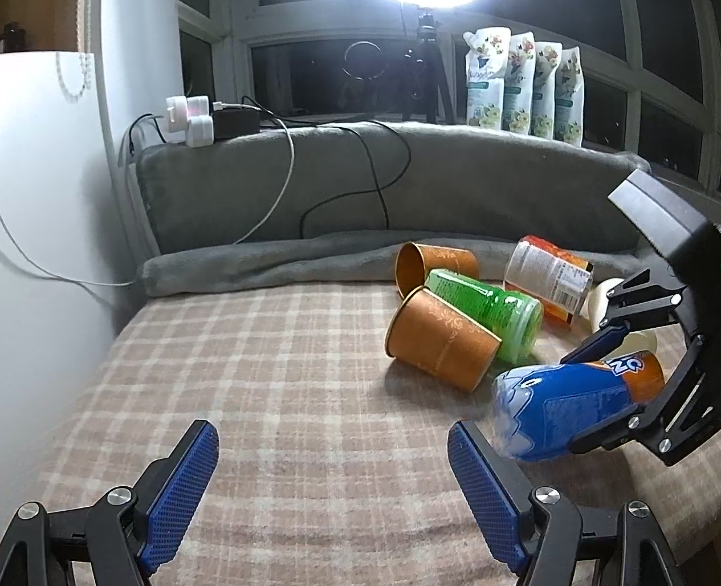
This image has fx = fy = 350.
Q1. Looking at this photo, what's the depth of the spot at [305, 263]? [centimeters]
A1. 43.5

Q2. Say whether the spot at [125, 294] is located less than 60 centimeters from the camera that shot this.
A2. Yes

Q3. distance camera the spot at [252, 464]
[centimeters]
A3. 21.1

